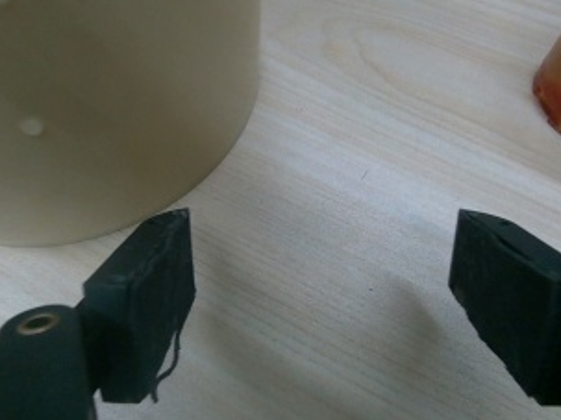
The surface at (334,406) — depth? [cm] Answer: That's 10.2 centimeters.
The surface at (495,313) is how far from the camera? [cm] Answer: Looks like 7.7 centimeters.
How far into the scene is the surface at (224,163), counting from the camera? [cm] Answer: The depth is 13.4 centimeters.
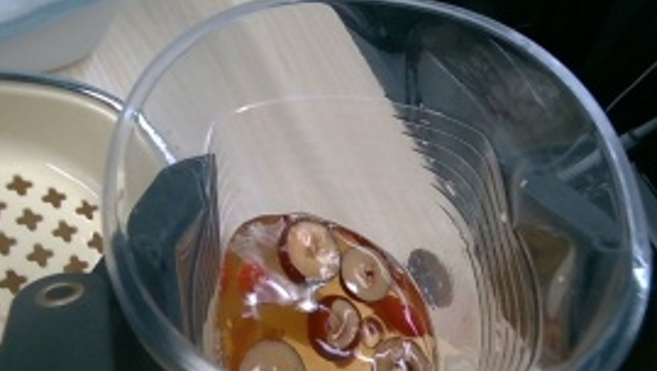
The surface at (6,98) — depth? [cm] Answer: That's 15.6 centimeters.
The surface at (1,3) is how far from the camera? [cm] Answer: Looks like 21.3 centimeters.
How far into the scene is the surface at (597,20), counting from the camera? [cm] Answer: The depth is 180.5 centimeters.
